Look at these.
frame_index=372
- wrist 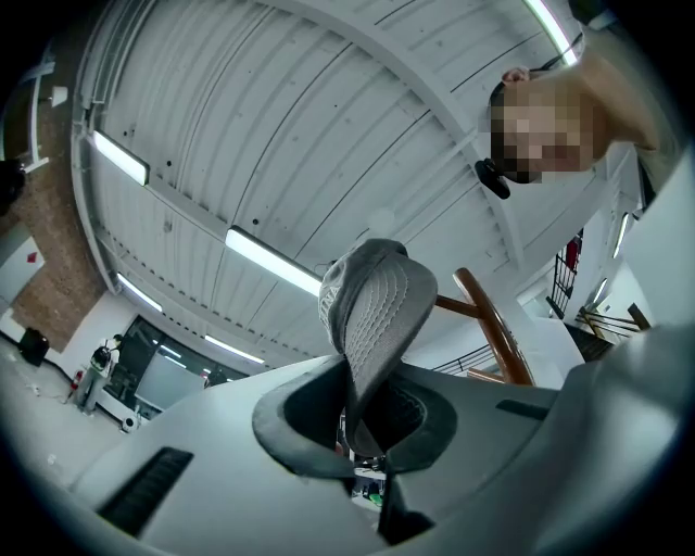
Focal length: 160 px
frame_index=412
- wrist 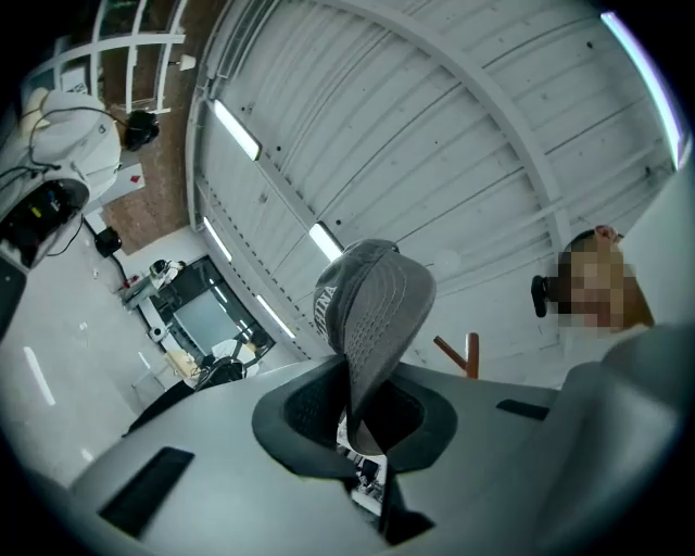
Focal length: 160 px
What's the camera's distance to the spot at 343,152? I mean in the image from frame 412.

51.2 in or so.

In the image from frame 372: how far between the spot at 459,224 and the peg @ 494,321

That's roughly 62.2 in.

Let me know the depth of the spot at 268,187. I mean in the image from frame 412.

Maybe 77.6 in.

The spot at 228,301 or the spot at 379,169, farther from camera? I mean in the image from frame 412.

The spot at 228,301, I'd say.

